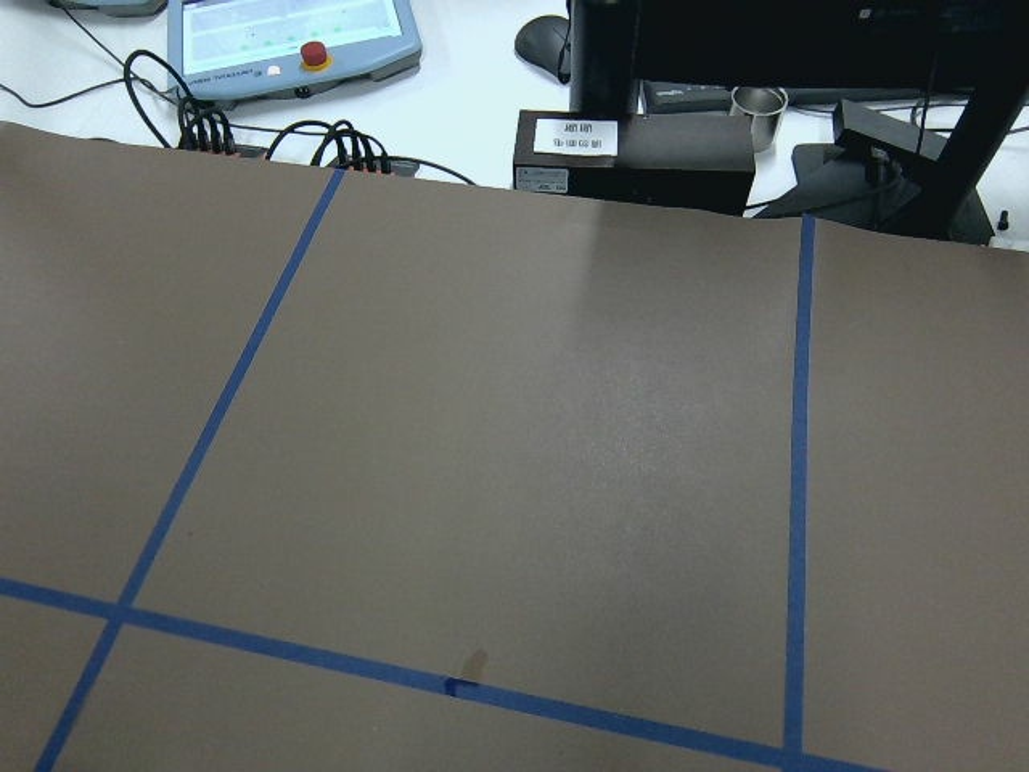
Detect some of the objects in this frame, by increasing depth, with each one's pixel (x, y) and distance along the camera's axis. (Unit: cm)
- black monitor: [978, 47], 59.7 cm
- black rectangular box: [701, 161], 69.1 cm
- silver metal cup: [764, 106], 76.8 cm
- black computer mouse: [542, 42], 87.0 cm

